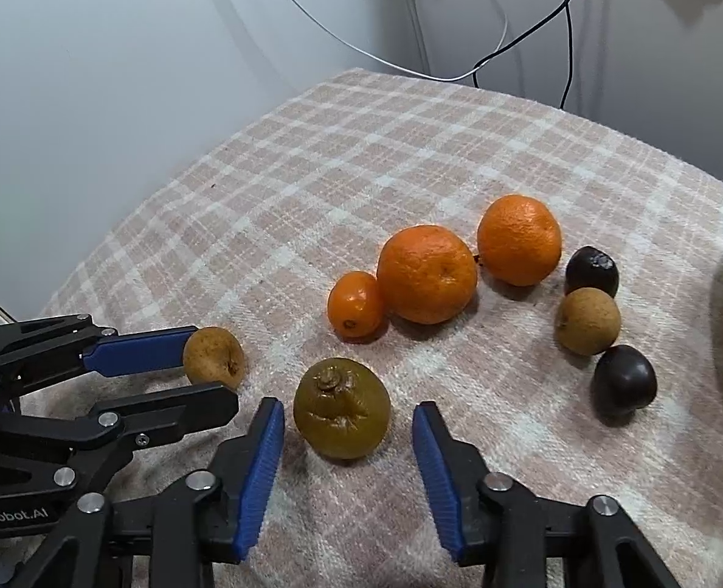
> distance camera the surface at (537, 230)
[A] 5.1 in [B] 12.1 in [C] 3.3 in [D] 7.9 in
A
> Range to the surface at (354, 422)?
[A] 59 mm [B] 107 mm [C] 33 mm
B
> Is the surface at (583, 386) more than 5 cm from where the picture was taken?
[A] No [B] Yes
B
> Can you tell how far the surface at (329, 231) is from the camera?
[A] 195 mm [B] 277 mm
A
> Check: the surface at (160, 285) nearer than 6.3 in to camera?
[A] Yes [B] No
B
